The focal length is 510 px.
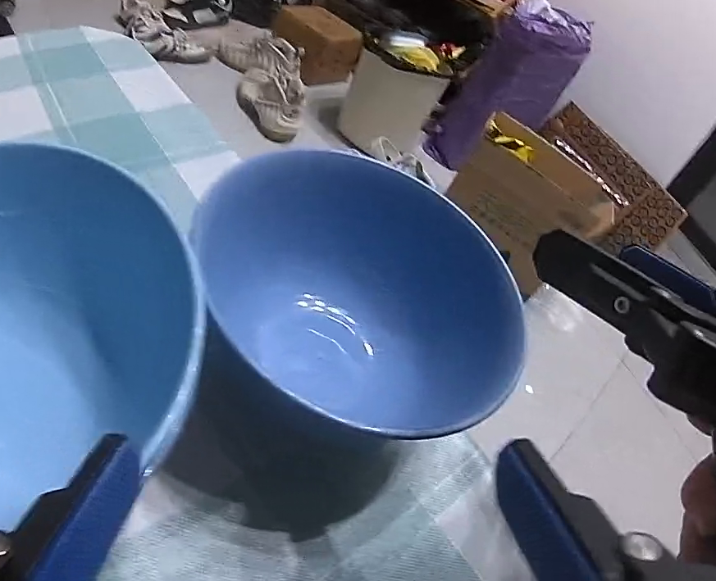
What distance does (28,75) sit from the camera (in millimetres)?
459

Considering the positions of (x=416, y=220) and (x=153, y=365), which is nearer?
(x=153, y=365)

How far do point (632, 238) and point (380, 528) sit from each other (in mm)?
1904

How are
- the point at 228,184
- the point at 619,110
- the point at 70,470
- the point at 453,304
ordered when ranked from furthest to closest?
1. the point at 619,110
2. the point at 453,304
3. the point at 228,184
4. the point at 70,470

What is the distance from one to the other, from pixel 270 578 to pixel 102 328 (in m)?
0.185

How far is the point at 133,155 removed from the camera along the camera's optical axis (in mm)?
440

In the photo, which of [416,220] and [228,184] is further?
[416,220]

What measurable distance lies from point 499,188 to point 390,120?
0.466 metres

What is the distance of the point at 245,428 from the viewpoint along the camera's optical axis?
1.049 ft

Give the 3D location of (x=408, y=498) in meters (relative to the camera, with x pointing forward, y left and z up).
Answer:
(0.336, -0.039, -0.148)

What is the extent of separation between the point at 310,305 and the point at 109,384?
0.543 ft

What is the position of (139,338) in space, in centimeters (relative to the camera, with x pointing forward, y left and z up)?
(25.6, 12.0, -2.6)

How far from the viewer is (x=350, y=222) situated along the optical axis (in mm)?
384

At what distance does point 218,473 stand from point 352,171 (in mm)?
235

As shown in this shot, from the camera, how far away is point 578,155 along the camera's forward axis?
1.908 m

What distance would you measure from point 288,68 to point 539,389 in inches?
52.45

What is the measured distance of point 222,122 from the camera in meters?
1.446

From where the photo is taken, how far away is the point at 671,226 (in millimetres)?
1707

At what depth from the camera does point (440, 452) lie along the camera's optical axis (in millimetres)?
373

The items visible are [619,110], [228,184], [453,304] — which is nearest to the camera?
[228,184]

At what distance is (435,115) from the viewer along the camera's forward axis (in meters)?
1.971

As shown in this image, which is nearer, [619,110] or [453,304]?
[453,304]

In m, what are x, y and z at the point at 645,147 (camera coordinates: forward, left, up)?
(1.841, -1.247, 0.612)
